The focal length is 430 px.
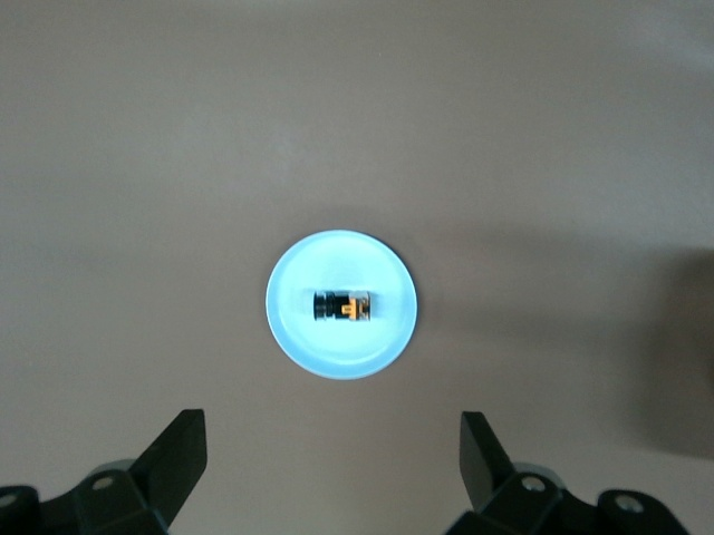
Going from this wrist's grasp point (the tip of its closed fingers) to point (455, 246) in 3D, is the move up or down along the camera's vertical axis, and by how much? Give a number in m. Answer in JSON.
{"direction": "up", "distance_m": 0.093}

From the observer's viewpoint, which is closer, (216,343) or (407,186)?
(407,186)

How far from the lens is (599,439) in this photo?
1.772 ft

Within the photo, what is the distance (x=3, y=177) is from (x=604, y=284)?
771mm

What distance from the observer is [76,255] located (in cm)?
57.2

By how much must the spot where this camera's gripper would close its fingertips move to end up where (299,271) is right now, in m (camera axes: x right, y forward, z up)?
(-0.065, 0.372, 0.063)

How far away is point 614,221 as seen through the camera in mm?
494

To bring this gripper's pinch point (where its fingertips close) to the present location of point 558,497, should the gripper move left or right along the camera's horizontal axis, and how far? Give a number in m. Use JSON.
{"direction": "right", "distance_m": 0.057}

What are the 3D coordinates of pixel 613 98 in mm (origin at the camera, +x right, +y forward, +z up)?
(278, 473, 192)

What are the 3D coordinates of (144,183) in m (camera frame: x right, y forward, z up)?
(-0.274, 0.545, 0.113)

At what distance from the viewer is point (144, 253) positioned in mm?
561

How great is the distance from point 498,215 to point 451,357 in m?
0.183

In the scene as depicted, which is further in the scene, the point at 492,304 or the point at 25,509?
the point at 492,304

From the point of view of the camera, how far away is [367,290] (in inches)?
20.97

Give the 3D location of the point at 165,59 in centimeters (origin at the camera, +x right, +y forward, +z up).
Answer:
(-23.5, 51.6, 25.6)

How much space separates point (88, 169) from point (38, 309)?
8.28 inches

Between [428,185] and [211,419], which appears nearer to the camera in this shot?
[428,185]

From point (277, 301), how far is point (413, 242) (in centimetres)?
18.4

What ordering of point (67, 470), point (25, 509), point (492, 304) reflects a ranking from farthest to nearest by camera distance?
point (67, 470) → point (492, 304) → point (25, 509)

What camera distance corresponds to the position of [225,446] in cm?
59.8

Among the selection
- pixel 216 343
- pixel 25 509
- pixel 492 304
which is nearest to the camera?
pixel 25 509

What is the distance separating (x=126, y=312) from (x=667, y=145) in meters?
0.691

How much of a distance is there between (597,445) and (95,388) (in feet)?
2.223

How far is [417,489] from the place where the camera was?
0.578 meters

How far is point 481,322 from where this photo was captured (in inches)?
20.88

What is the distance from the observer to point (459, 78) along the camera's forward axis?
1.593ft

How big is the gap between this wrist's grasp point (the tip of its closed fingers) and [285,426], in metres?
0.453
